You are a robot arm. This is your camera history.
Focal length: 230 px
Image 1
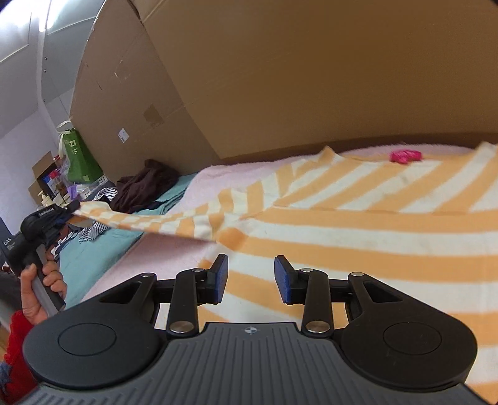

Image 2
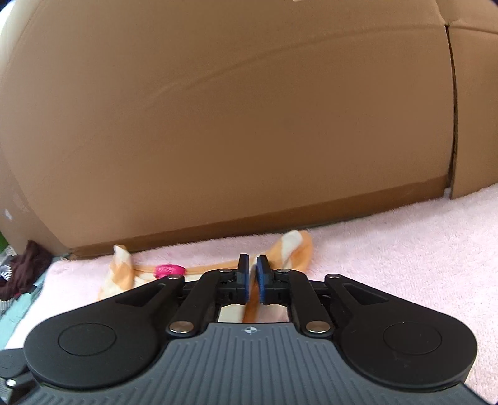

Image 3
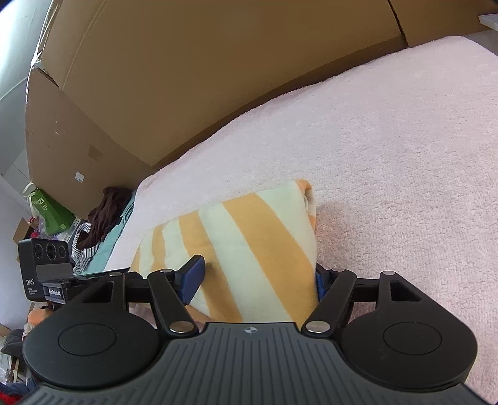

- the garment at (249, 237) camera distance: 141 millimetres
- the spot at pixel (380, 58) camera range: 258 millimetres
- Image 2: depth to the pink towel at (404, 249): 143 millimetres
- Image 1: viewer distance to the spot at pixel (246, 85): 315 millimetres
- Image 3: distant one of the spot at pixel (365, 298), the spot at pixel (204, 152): the spot at pixel (204, 152)
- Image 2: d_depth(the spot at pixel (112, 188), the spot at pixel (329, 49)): 107 millimetres
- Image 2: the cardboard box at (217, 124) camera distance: 165 millimetres
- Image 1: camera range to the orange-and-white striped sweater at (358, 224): 204 millimetres
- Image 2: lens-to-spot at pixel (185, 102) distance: 156 millimetres
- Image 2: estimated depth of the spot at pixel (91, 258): 350 millimetres
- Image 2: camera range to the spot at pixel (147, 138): 180 millimetres
